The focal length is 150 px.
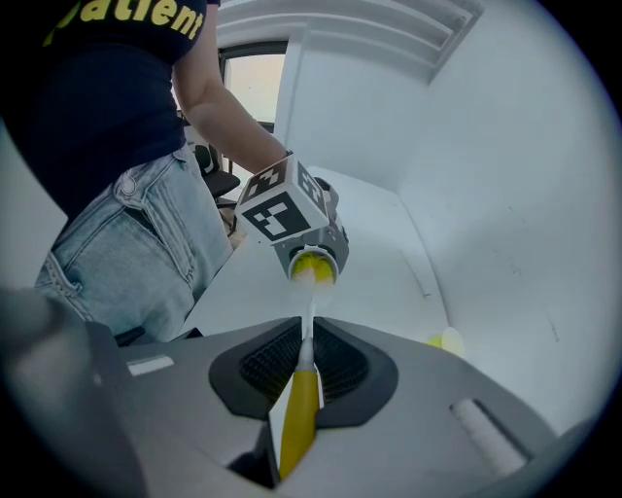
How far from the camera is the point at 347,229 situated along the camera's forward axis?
482 mm

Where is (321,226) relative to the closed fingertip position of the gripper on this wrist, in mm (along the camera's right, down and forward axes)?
(17, -76, 46)

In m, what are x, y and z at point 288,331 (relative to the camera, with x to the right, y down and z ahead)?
(-0.016, 0.058, 0.093)

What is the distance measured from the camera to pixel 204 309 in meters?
0.226

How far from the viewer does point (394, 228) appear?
1.836 ft

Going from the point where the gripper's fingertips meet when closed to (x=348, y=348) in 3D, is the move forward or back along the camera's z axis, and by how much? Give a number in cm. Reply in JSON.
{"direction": "back", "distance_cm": 3.7}

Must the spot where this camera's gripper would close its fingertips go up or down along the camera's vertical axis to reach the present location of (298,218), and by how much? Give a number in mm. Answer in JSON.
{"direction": "up", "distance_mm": 82}

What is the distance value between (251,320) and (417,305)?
0.398 m

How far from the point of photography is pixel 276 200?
4.94 inches

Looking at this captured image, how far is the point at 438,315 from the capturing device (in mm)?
311

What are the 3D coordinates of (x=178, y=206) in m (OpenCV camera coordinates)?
(-0.159, -0.049, 0.136)

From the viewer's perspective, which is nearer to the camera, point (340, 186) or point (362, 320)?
point (362, 320)

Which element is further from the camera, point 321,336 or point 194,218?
point 194,218

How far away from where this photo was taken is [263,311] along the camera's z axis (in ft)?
0.837

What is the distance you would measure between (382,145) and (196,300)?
1.312m

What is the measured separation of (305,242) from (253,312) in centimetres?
16.7

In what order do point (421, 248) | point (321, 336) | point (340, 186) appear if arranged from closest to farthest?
point (321, 336)
point (421, 248)
point (340, 186)

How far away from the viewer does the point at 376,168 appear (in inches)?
39.05

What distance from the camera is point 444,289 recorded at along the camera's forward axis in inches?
14.43

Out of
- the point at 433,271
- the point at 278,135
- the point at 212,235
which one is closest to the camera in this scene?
the point at 212,235

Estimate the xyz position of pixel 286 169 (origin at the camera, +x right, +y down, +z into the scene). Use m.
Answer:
(-0.024, -0.076, 0.131)

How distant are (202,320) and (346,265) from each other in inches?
13.37

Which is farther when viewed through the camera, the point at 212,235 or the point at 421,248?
the point at 421,248

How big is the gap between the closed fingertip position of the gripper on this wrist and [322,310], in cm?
19.0

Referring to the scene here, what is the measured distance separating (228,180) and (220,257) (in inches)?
51.75

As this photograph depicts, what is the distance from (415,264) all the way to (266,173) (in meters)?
0.510

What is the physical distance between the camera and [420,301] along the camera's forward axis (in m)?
0.335
